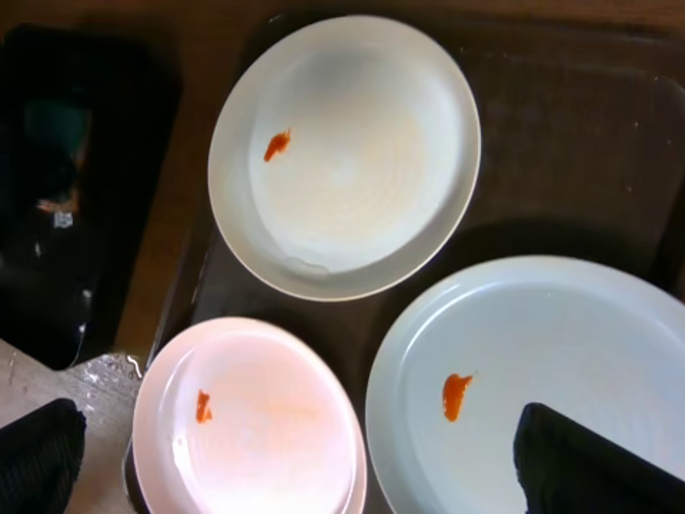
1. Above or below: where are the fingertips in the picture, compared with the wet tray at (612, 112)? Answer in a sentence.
In the picture, the fingertips are below the wet tray at (612, 112).
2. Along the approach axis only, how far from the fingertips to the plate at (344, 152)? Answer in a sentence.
Only counting the approach direction, the plate at (344, 152) is forward of the fingertip plane by 258 millimeters.
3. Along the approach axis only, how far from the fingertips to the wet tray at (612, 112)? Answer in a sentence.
Only counting the approach direction, the wet tray at (612, 112) is forward of the fingertip plane by 208 millimeters.
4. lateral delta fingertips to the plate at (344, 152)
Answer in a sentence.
The side-to-side move that centers the gripper on the plate at (344, 152) is 32 millimeters to the right.
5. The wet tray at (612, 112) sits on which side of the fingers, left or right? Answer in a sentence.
To reach the wet tray at (612, 112), the hand has to go right.
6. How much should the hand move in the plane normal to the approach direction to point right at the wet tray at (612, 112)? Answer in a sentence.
To line the gripper up with the wet tray at (612, 112) in its own frame, it should move 183 millimeters to the right and 36 millimeters up.
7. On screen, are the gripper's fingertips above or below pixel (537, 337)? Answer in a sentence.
The gripper's fingertips appear below pixel (537, 337) in the picture.
